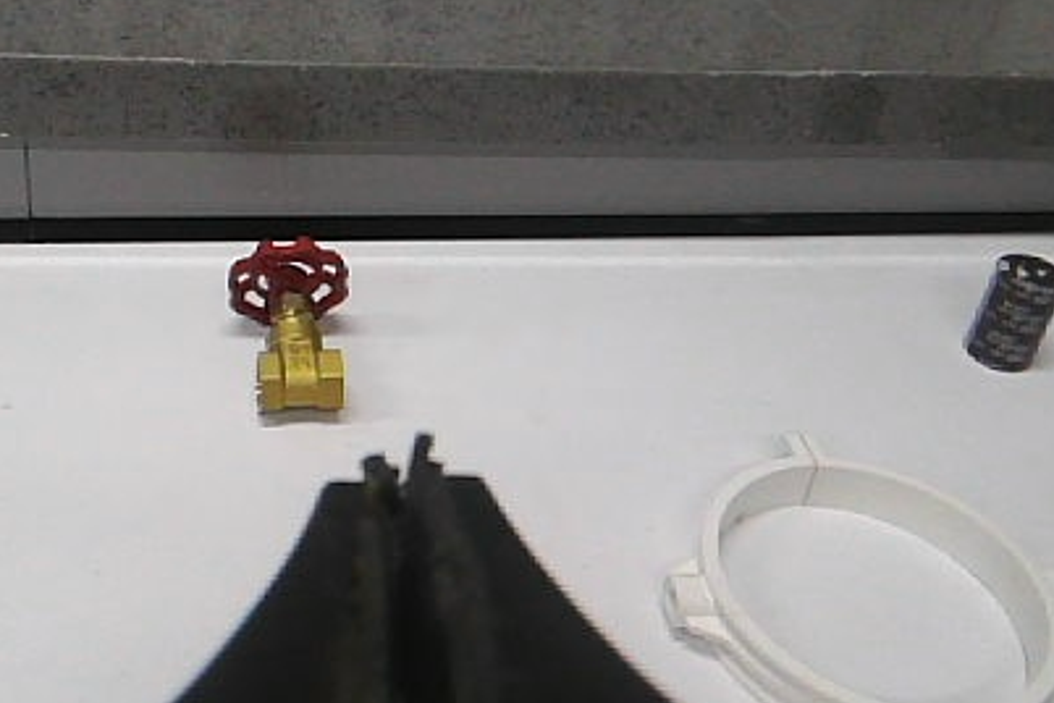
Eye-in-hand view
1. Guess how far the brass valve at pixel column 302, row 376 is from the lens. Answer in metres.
0.511
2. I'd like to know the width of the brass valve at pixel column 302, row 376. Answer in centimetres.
3.2
